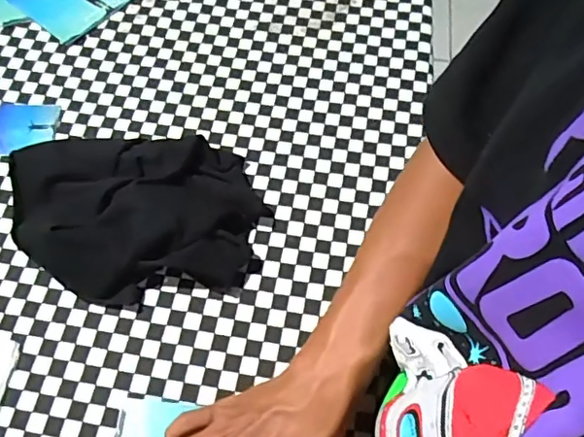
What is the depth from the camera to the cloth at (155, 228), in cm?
48.0
